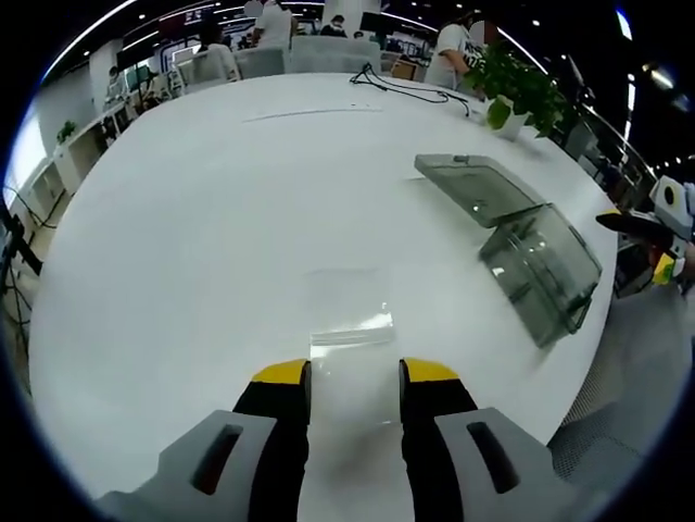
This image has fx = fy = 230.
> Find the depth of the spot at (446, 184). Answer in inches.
8.1 in
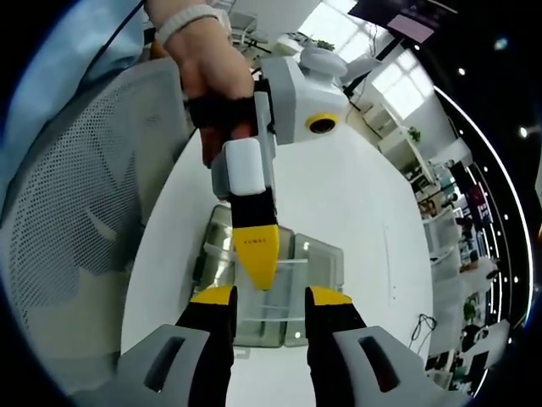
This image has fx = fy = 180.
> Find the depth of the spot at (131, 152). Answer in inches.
6.9 in
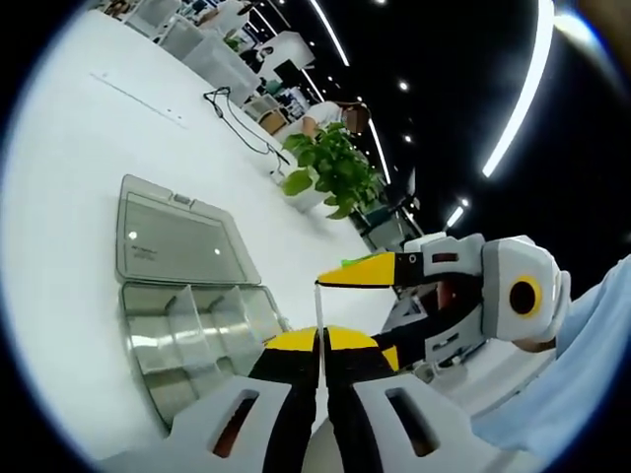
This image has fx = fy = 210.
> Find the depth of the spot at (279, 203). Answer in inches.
22.3 in
